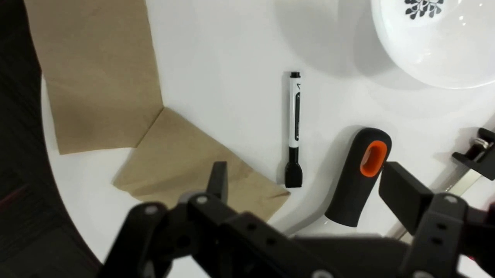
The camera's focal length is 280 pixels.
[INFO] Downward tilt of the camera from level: 72°
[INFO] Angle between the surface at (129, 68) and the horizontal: 5°
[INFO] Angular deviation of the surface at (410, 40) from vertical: 86°
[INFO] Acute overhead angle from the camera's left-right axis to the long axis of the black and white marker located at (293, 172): 88°
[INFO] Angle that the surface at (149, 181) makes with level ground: 0°
